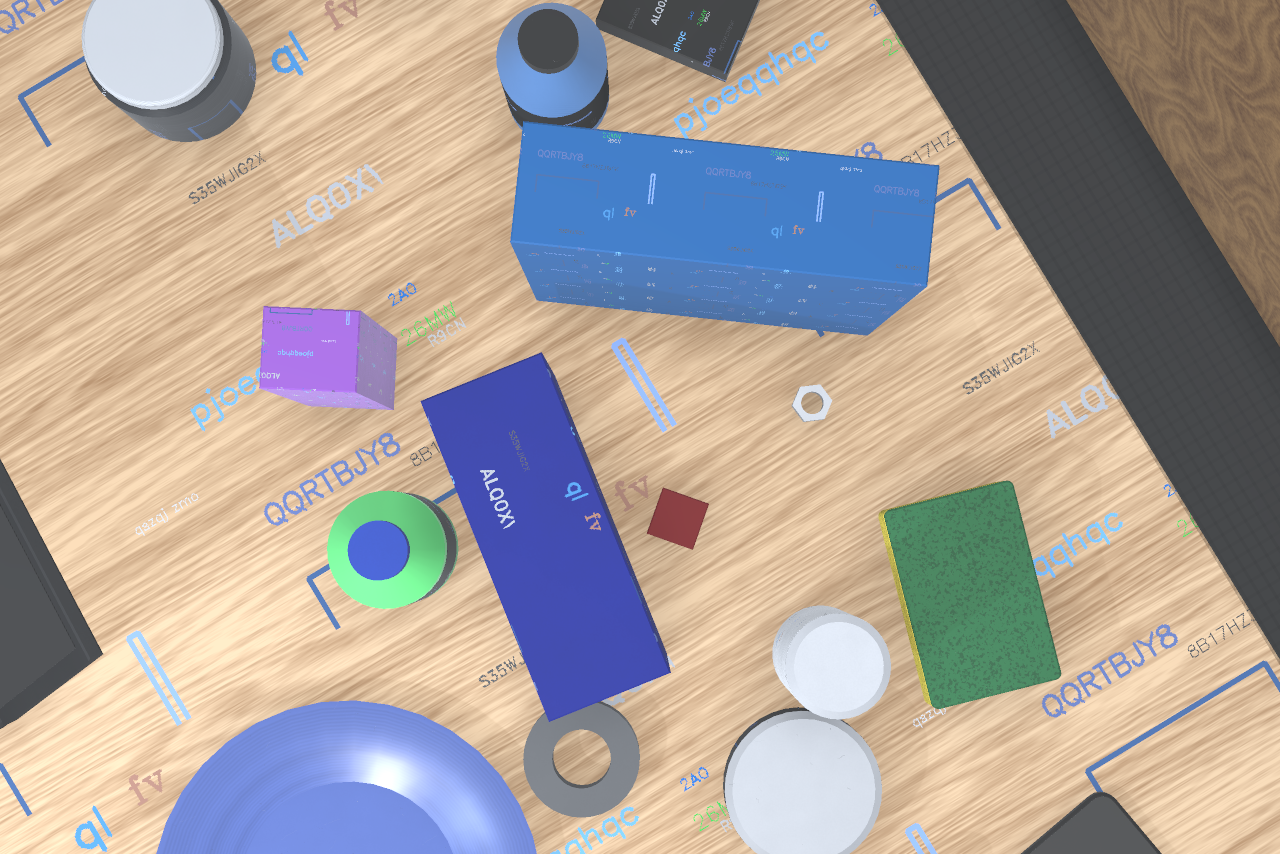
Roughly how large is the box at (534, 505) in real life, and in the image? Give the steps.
Physical size ≈ 16.5 cm
Endpoints: (483, 376), (611, 696)
Apparent size = √((611 − 483)² + (696 − 376)²) = 345 px
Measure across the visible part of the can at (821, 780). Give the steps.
Physical size ≈ 8.4 cm
Endpoints: (723, 780), (880, 780)
Apparent size = 880 − 723 = 157 px
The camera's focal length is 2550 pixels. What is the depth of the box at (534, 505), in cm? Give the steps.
Depth = focal length × physical size / apparent size = 2550 × 16.5 / 345 = 122.0 cm
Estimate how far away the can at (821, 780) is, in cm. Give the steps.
Depth = focal length × physical size / apparent size = 2550 × 8.4 / 157 = 136.4 cm
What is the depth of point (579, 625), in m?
1.217
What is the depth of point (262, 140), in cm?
142.4
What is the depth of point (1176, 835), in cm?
140.9
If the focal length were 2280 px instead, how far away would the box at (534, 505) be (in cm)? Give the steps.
Depth = focal length × physical size / apparent size = 2280 × 16.5 / 345 = 109.0 cm
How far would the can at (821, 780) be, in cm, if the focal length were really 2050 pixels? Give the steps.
Depth = focal length × physical size / apparent size = 2050 × 8.4 / 157 = 109.7 cm
